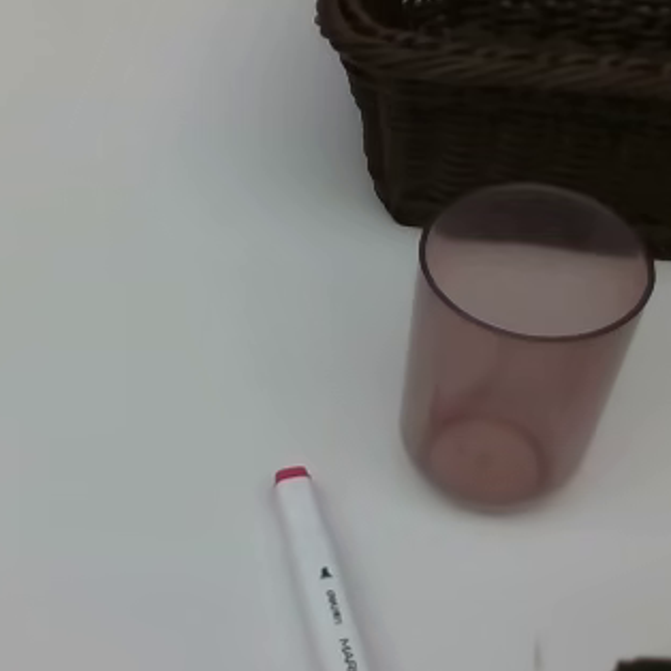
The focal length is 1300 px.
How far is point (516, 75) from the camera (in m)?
0.410
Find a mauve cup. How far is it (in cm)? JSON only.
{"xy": [524, 349], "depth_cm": 34.3}
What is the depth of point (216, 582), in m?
0.392
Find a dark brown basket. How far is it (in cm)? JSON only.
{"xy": [569, 63], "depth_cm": 41.2}
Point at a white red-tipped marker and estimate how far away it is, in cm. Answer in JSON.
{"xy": [349, 669], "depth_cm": 35.9}
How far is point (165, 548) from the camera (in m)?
0.401
